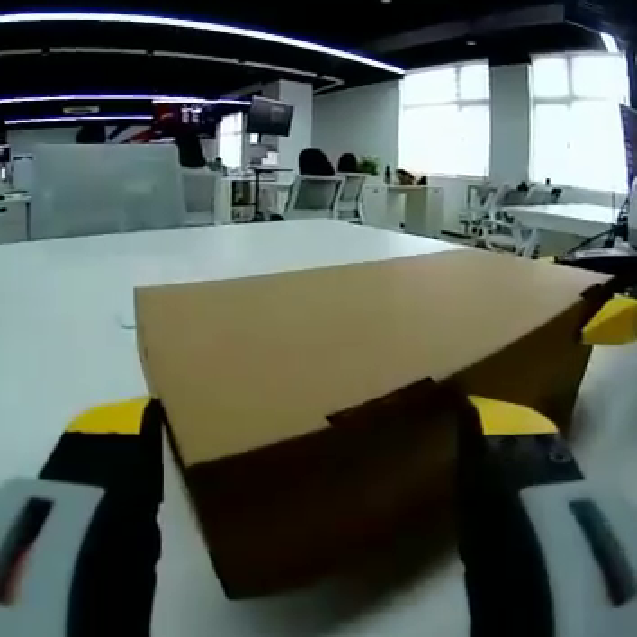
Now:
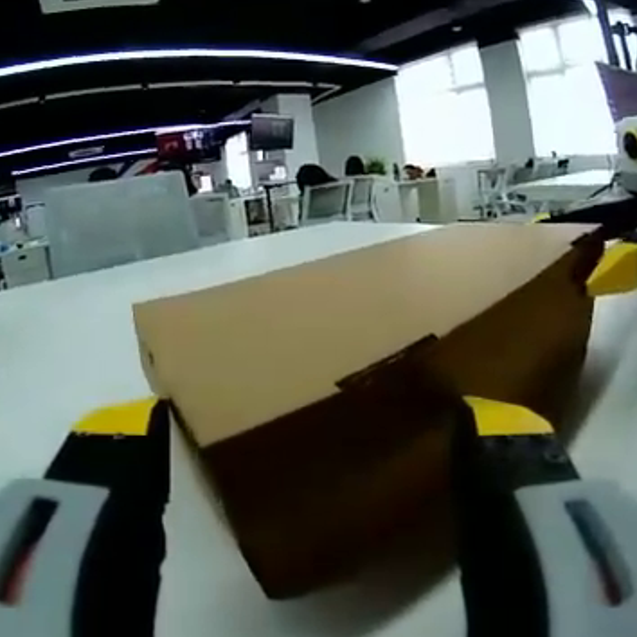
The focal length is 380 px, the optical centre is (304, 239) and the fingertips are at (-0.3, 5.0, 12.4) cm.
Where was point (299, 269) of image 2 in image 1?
[301, 275]
